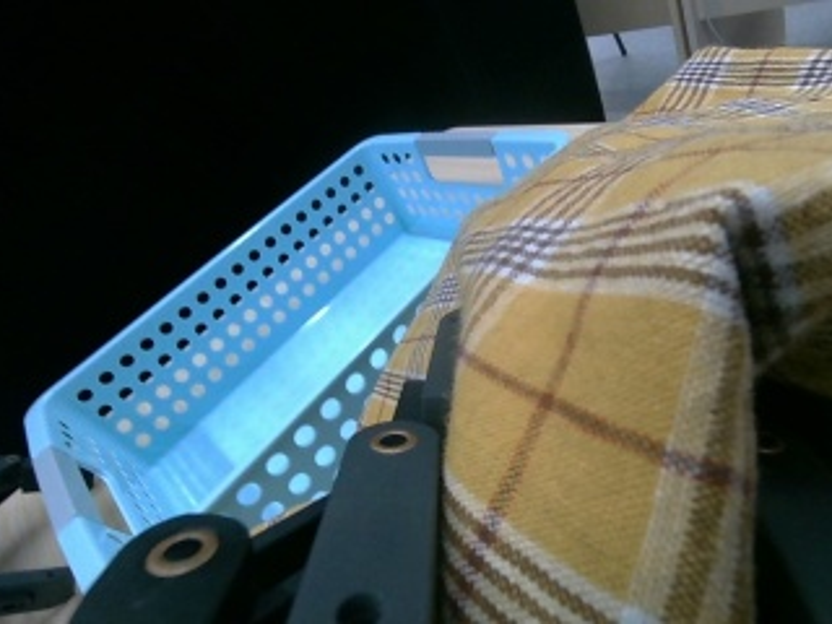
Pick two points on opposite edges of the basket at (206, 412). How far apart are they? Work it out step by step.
Actual span ≈ 29.8 cm
Edges: (61, 542), (568, 136)
Apparent span = √((568 - 61)² + (542 - 136)²) = 650 px
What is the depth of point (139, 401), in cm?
36.7
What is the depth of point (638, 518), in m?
0.06
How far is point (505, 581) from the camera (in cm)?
6.1
